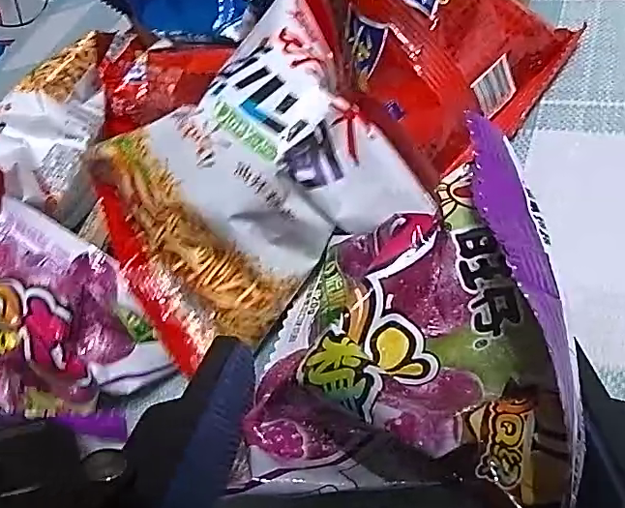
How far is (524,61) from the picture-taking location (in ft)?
0.628

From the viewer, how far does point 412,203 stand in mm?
161

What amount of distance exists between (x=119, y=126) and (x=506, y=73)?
0.167 metres

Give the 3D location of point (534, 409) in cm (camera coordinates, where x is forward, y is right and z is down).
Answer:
(9.2, 3.6, 2.7)

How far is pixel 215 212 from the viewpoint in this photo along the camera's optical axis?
0.160m

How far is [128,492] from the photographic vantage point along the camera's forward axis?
3.02 inches

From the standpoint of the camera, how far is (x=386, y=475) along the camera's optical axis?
108mm

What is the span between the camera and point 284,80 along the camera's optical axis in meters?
0.157

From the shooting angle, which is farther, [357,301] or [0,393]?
[0,393]

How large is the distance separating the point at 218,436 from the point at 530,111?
0.503 ft

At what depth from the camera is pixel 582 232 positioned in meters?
0.159

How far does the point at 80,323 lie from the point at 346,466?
0.111m

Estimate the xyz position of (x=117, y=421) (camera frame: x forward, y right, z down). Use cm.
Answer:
(18.7, -6.6, 5.6)

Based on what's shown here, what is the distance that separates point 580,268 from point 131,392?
0.486 ft

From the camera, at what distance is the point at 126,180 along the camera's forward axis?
0.567 feet

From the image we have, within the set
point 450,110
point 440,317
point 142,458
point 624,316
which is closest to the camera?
point 142,458

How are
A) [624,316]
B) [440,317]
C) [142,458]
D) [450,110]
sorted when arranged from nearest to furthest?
[142,458] → [440,317] → [624,316] → [450,110]

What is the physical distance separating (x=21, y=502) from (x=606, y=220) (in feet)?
0.525

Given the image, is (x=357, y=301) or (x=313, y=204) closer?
(x=357, y=301)

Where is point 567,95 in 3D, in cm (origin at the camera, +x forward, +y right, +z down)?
(19.1, 9.0, -5.6)

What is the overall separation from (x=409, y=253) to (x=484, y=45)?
0.103 meters

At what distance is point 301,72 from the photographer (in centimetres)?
15.8

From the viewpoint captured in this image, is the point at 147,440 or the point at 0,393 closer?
the point at 147,440
